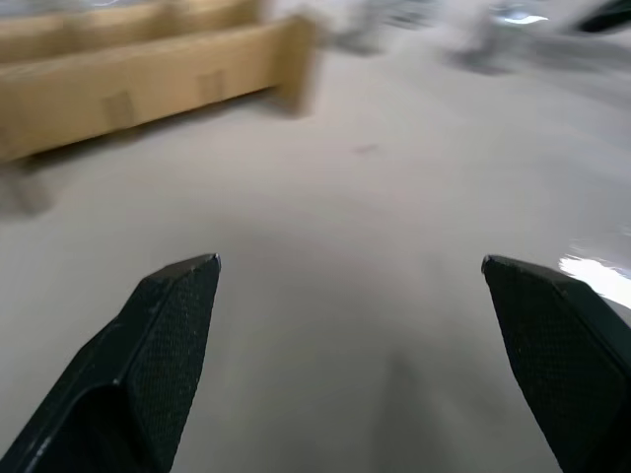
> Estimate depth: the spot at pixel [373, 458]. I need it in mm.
90 millimetres.
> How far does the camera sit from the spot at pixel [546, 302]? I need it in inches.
About 2.9 inches from the camera.
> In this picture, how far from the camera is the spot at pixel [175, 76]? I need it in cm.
17.4 centimetres or so.
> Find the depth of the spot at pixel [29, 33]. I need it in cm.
It's about 16.5 centimetres away.
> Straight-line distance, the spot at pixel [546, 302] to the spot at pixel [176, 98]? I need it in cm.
Looks like 17.2 centimetres.
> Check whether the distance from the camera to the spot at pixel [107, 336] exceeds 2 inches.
yes
